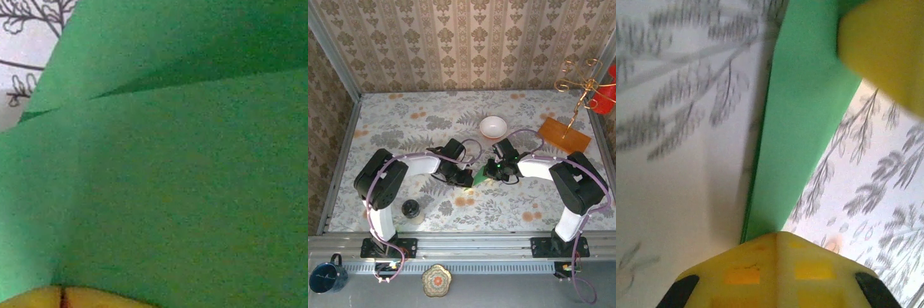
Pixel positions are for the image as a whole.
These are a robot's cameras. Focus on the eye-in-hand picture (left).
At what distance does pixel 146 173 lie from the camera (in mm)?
78

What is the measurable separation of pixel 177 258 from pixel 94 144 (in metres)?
0.022

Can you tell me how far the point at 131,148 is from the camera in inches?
3.05

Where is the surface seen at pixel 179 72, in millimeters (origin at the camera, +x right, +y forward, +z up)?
(3, 71, 12)

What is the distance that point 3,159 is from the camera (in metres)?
0.088

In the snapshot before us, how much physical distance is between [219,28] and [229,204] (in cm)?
2.5

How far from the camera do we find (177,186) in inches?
3.00

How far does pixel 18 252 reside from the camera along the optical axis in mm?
93

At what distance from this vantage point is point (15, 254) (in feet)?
0.308

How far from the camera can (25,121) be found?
8.4 cm

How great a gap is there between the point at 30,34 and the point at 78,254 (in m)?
0.039

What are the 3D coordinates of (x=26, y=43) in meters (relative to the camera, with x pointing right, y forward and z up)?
(-0.021, 0.079, 0.018)

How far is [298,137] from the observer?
6.8cm

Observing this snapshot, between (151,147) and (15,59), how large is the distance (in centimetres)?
2.8
